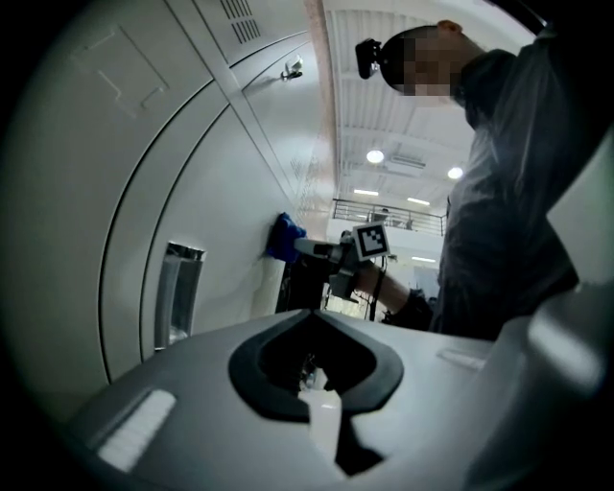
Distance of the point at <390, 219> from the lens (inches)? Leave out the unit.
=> 176.1
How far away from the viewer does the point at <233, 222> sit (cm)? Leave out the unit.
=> 16.2
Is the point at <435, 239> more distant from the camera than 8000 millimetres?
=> no
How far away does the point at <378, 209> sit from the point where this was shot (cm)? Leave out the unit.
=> 469.5
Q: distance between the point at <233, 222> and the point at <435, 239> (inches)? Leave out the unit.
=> 210.0
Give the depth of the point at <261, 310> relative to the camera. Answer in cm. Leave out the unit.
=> 26.7
